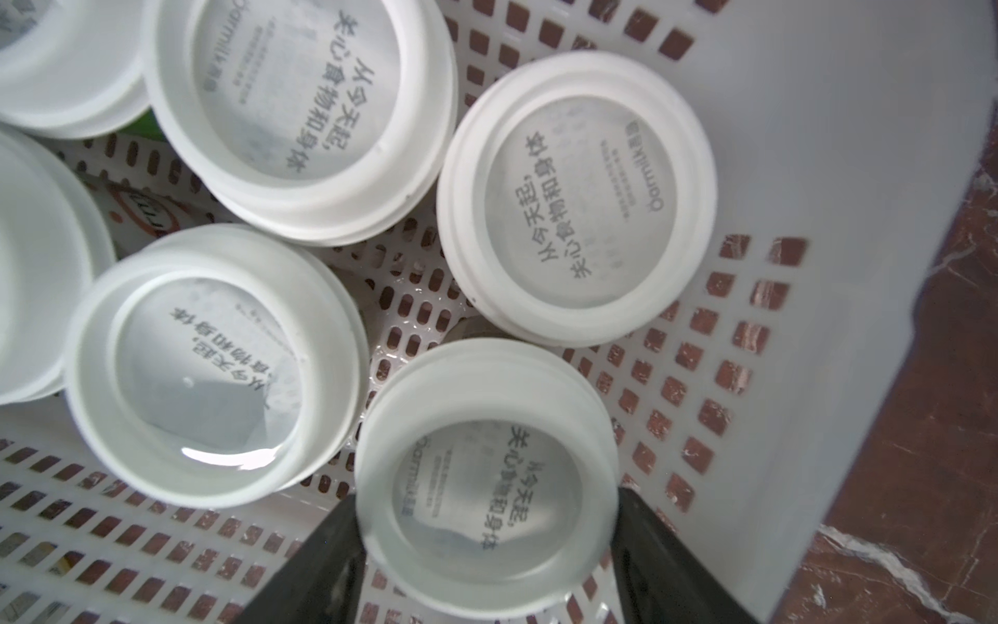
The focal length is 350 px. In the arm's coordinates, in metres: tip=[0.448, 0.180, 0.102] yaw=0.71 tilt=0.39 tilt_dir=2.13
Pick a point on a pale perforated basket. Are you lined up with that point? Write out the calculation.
Pale perforated basket: at (837, 163)
Spot straight below the gripper: (492, 506)
Error right in the image ≈ 0.075 m
Error up in the image ≈ 0.082 m
Image right, in the arm's axes = (cos(yaw), sin(yaw)) = (cos(0.71), sin(0.71)) = (0.758, 0.652)
Image up, in the arm's axes = (-sin(yaw), cos(yaw)) = (-0.652, 0.758)
Move = error right × image right + error up × image up = 0.075 × (0.758, 0.652) + 0.082 × (-0.652, 0.758) = (0.003, 0.111) m
Goal = tip + move = (0.448, 0.180) + (0.003, 0.111) = (0.451, 0.291) m
Distance to move = √(0.003² + 0.111²) = 0.111 m
Lined up (within 0.02 m)? 0.111 ≥ 0.02, so no
